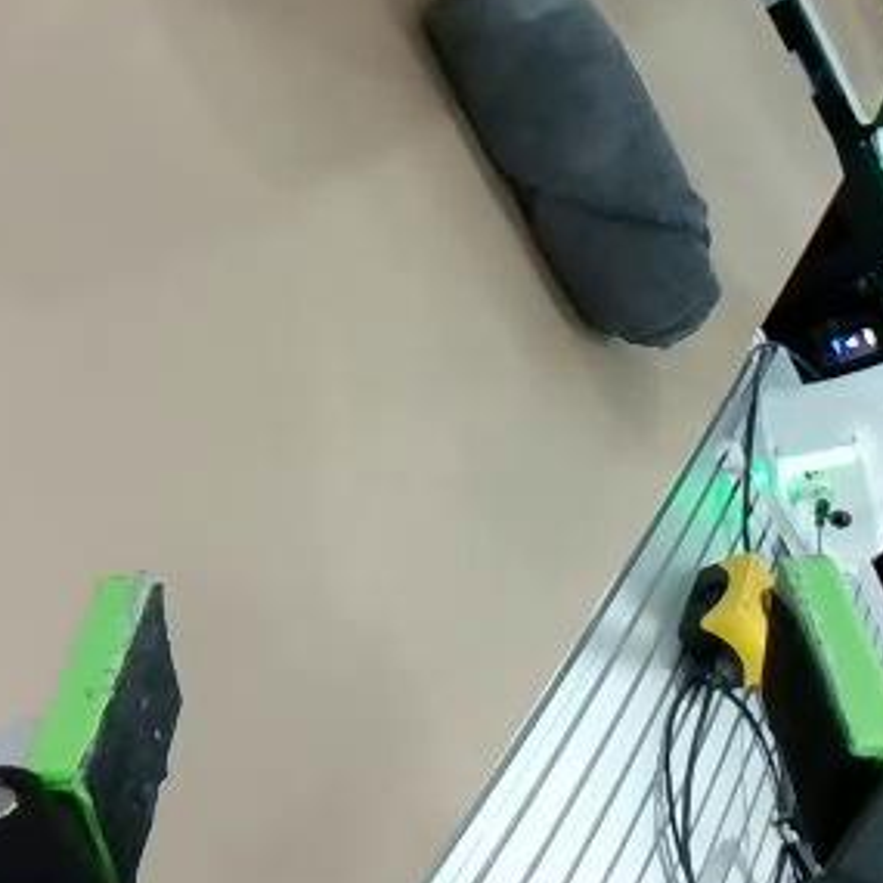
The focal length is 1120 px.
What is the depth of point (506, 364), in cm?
49.9
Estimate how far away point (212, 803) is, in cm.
29.5
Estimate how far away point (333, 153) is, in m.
0.452
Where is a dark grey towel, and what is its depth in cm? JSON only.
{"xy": [540, 72], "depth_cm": 51.3}
